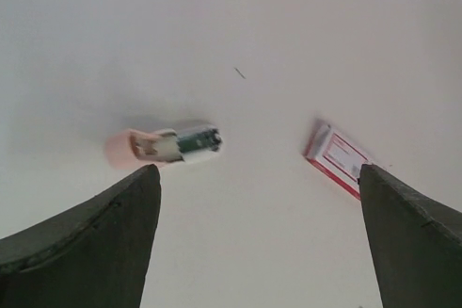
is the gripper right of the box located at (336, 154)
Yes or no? No.
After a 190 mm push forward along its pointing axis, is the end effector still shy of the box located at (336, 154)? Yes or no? No.
